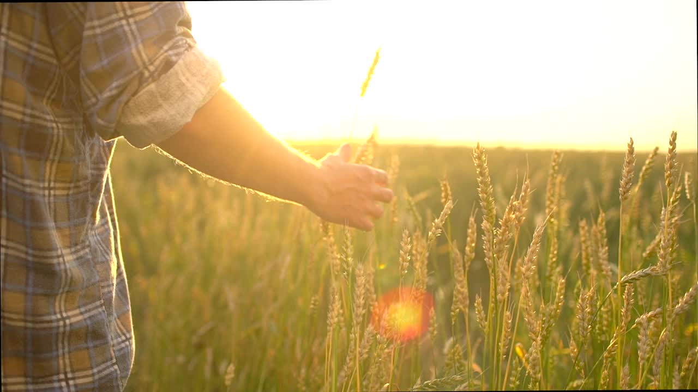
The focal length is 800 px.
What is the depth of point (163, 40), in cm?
93.1
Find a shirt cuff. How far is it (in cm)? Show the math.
Location: (171, 100)
Opposite edges: (126, 138), (217, 61)
Apparent size = sqrt((217 - 126)^2 + (138 - 61)^2) = 119 px
True size: about 14.0 cm
Distance from the camera = focal length * true size / apparent size = 800 * 14.0 / 119 = 94.1 cm
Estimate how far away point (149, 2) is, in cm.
91.3
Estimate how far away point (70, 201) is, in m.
0.965
